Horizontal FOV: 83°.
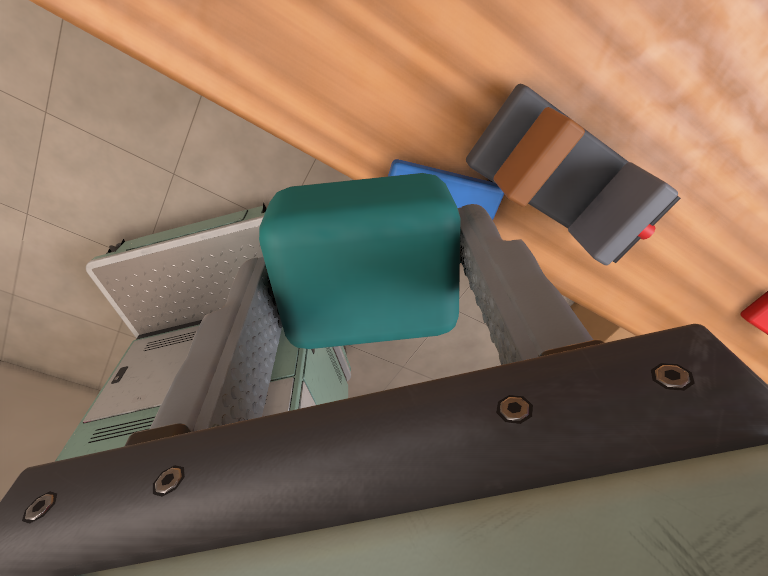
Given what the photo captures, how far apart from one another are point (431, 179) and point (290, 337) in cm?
6.8

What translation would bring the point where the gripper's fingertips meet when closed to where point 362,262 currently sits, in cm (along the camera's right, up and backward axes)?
(0.0, -0.4, 2.7)

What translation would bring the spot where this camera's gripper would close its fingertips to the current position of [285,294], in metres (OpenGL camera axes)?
(-0.023, -0.013, 0.021)

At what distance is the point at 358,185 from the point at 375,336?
4.9 cm

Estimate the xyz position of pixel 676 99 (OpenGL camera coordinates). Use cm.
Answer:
(30.7, 19.8, -45.5)

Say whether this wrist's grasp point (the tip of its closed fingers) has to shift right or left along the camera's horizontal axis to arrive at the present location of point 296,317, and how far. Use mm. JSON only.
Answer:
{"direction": "left", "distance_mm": 21}

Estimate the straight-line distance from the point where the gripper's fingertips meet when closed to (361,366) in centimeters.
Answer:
152.9

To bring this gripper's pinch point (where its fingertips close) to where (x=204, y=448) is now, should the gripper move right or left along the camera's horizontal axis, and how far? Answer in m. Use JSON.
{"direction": "left", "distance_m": 0.021}

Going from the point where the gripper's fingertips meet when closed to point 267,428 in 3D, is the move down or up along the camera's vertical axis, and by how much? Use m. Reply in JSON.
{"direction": "down", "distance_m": 0.033}

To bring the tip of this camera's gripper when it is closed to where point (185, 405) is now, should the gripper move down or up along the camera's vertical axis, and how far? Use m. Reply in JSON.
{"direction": "down", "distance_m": 0.037}

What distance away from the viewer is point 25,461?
134.4 centimetres

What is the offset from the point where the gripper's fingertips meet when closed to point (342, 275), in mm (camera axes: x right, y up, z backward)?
(-6, -7, 25)

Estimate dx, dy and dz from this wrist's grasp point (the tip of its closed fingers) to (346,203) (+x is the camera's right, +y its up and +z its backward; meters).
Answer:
(-0.004, 0.013, 0.027)

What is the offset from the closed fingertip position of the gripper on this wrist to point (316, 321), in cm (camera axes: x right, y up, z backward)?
(-1.5, -2.2, 1.6)

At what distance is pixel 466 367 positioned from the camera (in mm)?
1683

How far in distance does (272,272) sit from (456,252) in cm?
5.5

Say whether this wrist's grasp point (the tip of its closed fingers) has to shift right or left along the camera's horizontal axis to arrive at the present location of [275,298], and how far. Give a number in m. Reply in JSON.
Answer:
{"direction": "left", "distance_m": 0.027}

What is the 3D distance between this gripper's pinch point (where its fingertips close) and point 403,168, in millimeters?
327

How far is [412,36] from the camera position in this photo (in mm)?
409

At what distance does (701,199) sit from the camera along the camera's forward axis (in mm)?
521
